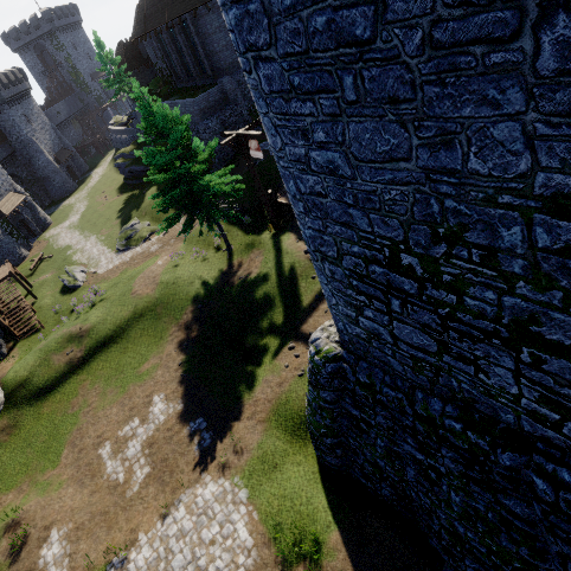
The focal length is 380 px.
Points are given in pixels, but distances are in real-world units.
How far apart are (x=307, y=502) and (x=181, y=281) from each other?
1561 centimetres

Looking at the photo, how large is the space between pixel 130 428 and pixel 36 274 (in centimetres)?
2668

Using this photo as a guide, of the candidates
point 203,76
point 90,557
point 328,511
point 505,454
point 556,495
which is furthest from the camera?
point 203,76

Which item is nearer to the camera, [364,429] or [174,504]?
[364,429]

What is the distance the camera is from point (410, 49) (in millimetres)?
3598

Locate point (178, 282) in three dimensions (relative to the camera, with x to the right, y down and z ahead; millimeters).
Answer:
(-6976, -212, 23944)

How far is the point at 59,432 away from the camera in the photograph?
1868cm

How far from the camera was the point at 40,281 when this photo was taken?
33.5 m

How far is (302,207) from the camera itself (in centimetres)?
675

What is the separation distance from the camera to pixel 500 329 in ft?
17.0

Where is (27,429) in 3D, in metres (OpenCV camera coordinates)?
(-13.88, 7.73, 19.46)

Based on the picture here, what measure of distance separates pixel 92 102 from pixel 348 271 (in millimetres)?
84383

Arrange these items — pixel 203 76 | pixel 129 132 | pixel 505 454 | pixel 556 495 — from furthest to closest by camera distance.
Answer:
pixel 129 132 > pixel 203 76 > pixel 505 454 > pixel 556 495

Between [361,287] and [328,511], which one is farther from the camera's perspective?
[328,511]

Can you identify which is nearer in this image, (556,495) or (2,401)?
(556,495)

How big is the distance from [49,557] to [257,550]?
8.00m

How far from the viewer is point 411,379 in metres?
7.93

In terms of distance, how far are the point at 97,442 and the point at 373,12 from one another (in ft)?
63.2

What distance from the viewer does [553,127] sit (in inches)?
127

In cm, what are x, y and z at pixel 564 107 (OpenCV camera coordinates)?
(213, -138, 309)

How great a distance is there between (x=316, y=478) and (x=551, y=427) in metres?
8.69

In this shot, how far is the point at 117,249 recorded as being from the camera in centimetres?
3300

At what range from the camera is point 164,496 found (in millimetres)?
13939
